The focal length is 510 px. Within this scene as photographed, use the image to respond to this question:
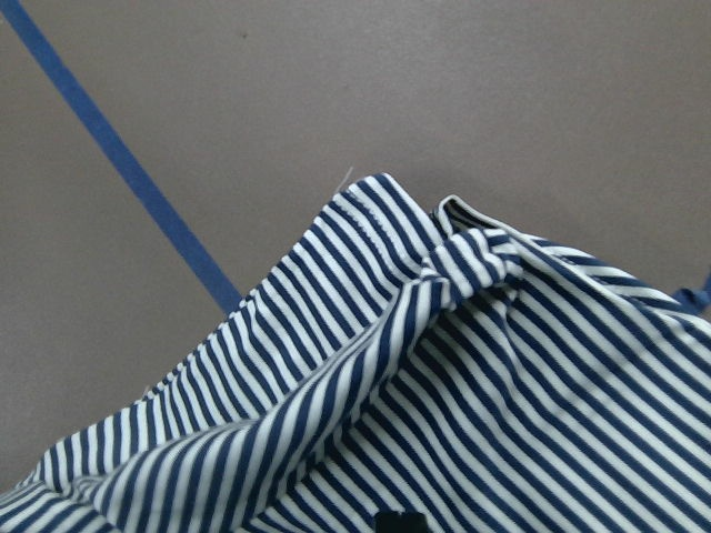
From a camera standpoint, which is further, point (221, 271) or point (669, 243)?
point (221, 271)

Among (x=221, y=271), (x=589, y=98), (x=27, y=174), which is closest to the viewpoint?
(x=589, y=98)

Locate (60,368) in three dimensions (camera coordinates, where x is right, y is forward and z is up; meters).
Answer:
(-0.129, 0.223, -0.045)

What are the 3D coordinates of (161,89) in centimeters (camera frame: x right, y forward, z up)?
(-8.4, 22.2, 7.6)

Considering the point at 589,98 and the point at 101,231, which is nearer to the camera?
the point at 589,98

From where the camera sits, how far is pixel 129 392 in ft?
0.704

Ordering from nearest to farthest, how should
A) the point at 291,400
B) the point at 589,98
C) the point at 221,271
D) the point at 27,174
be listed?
the point at 291,400
the point at 589,98
the point at 221,271
the point at 27,174

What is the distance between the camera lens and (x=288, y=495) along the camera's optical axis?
0.172 m

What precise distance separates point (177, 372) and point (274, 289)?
0.184ft

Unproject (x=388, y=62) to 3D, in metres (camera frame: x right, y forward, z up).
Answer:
(0.012, 0.200, 0.079)

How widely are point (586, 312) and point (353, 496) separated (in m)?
0.096

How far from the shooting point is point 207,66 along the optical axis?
8.57 inches

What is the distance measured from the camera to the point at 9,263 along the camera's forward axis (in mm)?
233

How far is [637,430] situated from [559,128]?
0.104m

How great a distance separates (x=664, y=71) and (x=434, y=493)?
0.164 m

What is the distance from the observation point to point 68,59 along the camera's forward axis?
0.234 m

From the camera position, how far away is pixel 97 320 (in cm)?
22.1

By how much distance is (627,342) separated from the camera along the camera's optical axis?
0.526 ft

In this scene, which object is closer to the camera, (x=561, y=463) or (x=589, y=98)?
(x=561, y=463)

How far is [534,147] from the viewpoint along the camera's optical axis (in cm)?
18.5

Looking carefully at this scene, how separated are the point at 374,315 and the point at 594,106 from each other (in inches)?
4.24

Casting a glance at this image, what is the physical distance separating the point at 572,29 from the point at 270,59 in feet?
0.382

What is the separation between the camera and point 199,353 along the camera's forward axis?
19.9 cm
